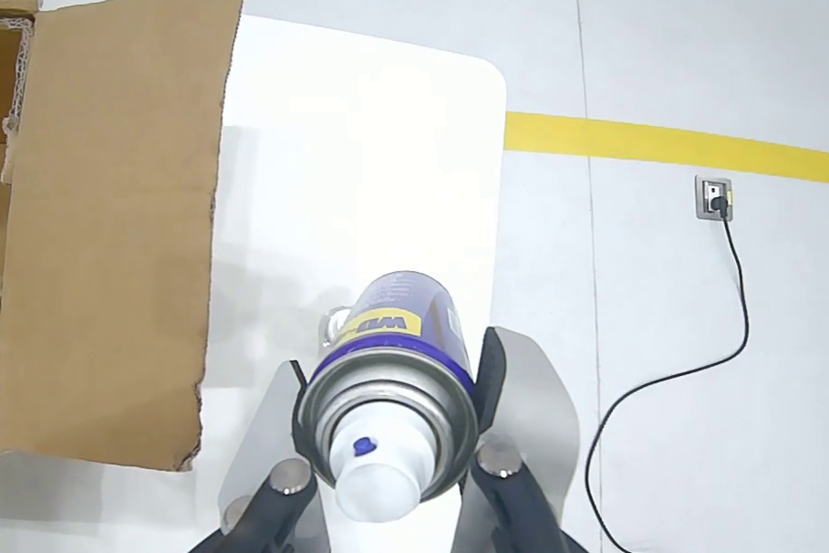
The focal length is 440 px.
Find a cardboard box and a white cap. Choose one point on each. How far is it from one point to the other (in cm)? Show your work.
Cardboard box: at (29, 169), depth ≈ 21.2 cm
White cap: at (381, 446), depth ≈ 8.9 cm
Gap across the image ≈ 21.4 cm
Depth gap = 21.2 − 8.9 = 12.3 cm
Distance = √(gap across the image² + depth gap²) = √(21.4² + 12.3²) = 24.7 cm
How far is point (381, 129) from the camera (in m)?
0.412
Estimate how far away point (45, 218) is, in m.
0.208
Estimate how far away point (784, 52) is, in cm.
128.2
